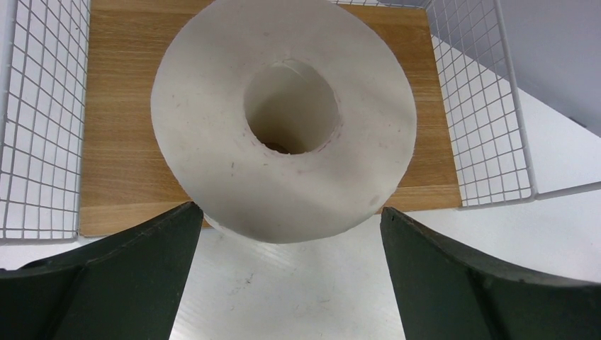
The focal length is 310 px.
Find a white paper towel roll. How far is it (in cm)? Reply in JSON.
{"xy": [283, 177], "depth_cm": 11.4}
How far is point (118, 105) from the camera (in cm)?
21.8
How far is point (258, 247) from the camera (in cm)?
23.0
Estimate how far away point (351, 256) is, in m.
0.24
